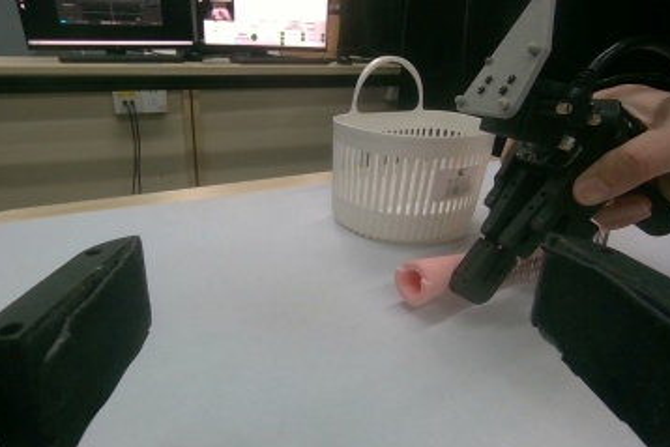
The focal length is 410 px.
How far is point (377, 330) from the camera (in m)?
0.261
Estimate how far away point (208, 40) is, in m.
1.702
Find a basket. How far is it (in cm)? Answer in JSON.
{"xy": [408, 178], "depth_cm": 34.1}
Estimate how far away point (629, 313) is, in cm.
7.0
